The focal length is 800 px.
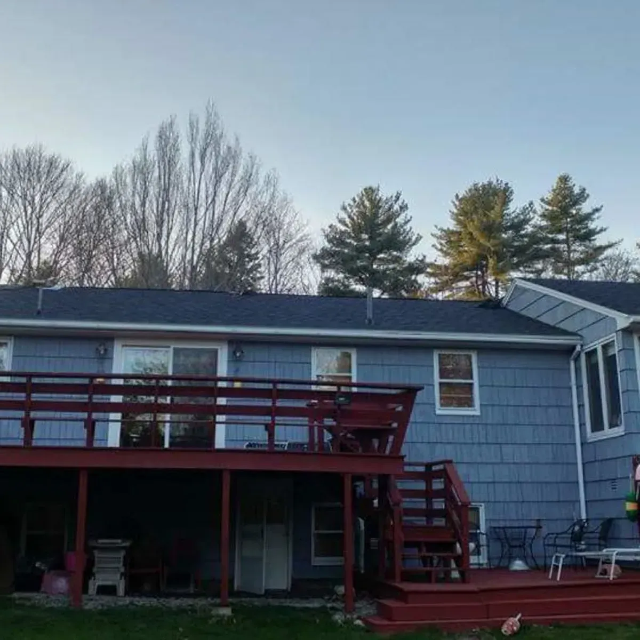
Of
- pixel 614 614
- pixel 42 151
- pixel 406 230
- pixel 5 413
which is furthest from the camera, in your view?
pixel 406 230

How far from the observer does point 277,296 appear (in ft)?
48.0

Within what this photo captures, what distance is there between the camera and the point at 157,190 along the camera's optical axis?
85.7 ft

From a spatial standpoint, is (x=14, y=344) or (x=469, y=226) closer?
(x=14, y=344)

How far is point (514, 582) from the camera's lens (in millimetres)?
9133

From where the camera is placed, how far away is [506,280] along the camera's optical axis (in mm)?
29969

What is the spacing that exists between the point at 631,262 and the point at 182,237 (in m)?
17.9

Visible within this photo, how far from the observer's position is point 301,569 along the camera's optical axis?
37.4 feet

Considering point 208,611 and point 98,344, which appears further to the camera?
point 98,344

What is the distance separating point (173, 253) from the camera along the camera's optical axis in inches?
995

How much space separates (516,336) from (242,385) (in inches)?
166

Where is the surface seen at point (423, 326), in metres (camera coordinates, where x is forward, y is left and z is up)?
(12.52, -1.62, -0.10)

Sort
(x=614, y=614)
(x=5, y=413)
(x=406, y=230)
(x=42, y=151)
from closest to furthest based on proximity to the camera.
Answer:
(x=614, y=614)
(x=5, y=413)
(x=42, y=151)
(x=406, y=230)

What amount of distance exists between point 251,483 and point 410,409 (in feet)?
9.87

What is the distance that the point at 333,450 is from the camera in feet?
30.9

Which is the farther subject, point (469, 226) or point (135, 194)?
point (469, 226)

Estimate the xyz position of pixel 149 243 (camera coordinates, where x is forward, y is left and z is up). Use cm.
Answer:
(2536, 543, 243)

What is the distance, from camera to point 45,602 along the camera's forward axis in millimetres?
9125

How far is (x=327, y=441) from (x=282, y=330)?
178cm

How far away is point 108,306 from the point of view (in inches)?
503

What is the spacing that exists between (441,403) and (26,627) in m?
6.67

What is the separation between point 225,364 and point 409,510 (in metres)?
3.50

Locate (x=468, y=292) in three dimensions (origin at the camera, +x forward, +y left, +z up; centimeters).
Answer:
(3086, -574, 108)
